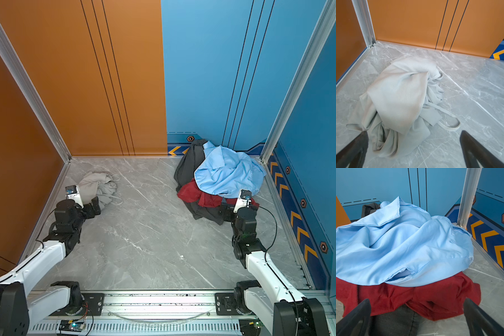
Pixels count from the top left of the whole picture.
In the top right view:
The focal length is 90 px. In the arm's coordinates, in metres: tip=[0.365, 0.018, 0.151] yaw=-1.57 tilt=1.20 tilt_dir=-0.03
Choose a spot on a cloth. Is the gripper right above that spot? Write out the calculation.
Cloth: at (399, 98)
Where the gripper would land: (408, 155)
Error right in the image: about -0.023 m
Error up in the image: about 0.071 m
Image right, in the arm's axes = (cos(yaw), sin(yaw)) = (cos(-1.57), sin(-1.57)) = (0.001, -1.000)
Image up, in the arm's axes = (-sin(yaw), cos(yaw)) = (1.000, 0.001)
Move = error right * image right + error up * image up = -0.023 * (0.001, -1.000) + 0.071 * (1.000, 0.001) = (0.071, 0.023) m
Goal = tip + move = (0.365, 0.018) + (0.071, 0.023) = (0.436, 0.041) m
Length of the move = sqrt(0.071^2 + 0.023^2) = 0.075 m
Lined up (within 0.02 m)? 0.075 >= 0.02, so no
